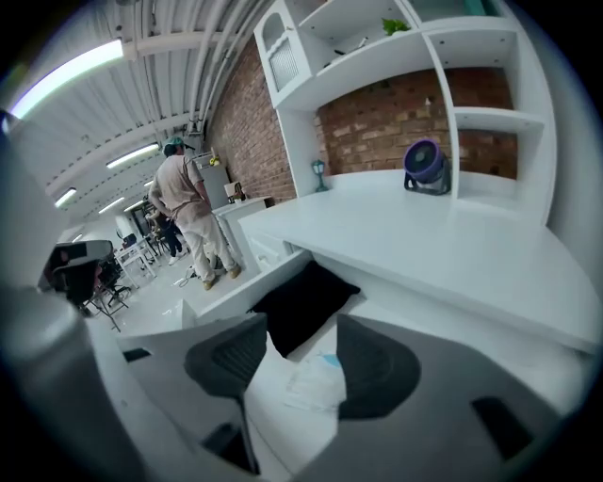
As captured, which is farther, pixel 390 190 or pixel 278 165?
pixel 278 165

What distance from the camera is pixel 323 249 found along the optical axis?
230mm

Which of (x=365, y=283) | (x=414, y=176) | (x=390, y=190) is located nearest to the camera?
(x=365, y=283)

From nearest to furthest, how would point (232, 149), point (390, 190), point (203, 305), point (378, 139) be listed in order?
1. point (390, 190)
2. point (378, 139)
3. point (203, 305)
4. point (232, 149)

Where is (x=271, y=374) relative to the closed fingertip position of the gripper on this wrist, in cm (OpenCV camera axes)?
(-4.1, 15.2, 6.8)

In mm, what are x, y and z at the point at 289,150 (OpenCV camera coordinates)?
(-68, -489, 669)

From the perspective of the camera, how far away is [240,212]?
1400mm

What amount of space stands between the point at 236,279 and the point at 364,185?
5.066 feet

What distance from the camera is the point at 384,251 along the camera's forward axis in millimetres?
180

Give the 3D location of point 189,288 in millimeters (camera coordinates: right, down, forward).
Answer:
(-1473, 589, 1540)

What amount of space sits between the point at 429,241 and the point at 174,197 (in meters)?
1.596

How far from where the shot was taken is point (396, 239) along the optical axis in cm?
19.8

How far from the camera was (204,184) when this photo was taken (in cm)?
202.1

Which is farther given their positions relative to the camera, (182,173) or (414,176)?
(182,173)

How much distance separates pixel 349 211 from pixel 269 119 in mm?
1271

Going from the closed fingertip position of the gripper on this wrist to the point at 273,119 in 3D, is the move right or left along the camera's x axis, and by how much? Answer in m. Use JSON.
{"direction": "left", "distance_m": 0.241}

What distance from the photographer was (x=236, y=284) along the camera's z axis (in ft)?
4.683

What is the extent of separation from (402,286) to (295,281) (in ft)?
0.644

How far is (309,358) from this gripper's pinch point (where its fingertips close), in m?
0.150

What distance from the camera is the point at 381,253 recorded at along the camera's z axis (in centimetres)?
17.8

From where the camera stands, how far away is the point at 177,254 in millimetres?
2688

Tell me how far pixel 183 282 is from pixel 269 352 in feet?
7.509

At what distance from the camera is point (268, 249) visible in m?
0.461

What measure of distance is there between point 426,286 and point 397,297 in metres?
0.098

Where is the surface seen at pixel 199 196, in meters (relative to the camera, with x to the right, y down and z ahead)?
(-0.963, -0.441, 1.129)

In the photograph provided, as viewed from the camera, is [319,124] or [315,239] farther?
[319,124]

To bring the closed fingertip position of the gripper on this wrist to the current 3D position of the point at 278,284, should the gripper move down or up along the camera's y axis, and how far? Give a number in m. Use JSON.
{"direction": "down", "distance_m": 0.038}
